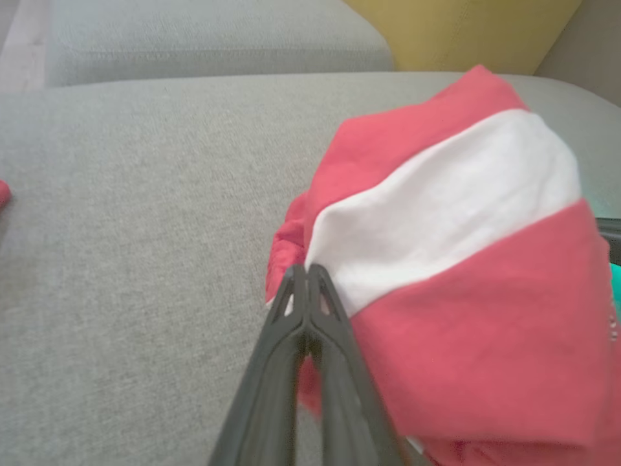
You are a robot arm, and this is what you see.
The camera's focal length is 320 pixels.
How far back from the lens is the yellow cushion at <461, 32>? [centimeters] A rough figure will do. Maybe 54 cm.
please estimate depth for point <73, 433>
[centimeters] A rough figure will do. Point <73, 433> sits about 11 cm away.
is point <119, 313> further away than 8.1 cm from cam Yes.
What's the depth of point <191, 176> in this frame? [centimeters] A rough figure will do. Around 20 cm.
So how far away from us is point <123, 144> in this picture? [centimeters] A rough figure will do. 21 cm.
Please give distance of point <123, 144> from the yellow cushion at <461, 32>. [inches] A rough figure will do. Best guess: 23 in.
